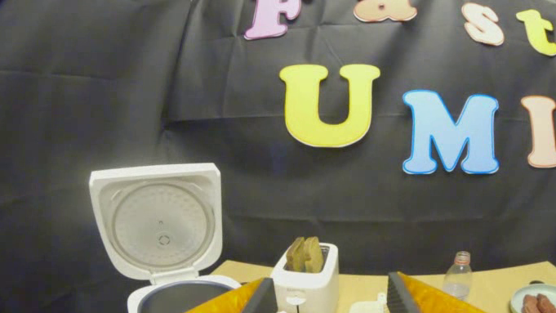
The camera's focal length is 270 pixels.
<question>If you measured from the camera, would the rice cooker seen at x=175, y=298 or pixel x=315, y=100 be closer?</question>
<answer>the rice cooker seen at x=175, y=298</answer>
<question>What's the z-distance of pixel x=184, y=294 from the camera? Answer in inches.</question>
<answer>roughly 18.3 inches</answer>
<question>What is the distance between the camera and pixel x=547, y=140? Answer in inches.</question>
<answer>roughly 22.8 inches</answer>
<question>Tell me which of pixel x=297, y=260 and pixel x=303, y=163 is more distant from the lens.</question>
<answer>pixel x=303, y=163</answer>
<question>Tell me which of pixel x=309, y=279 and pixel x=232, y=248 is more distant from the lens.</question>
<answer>pixel x=232, y=248</answer>
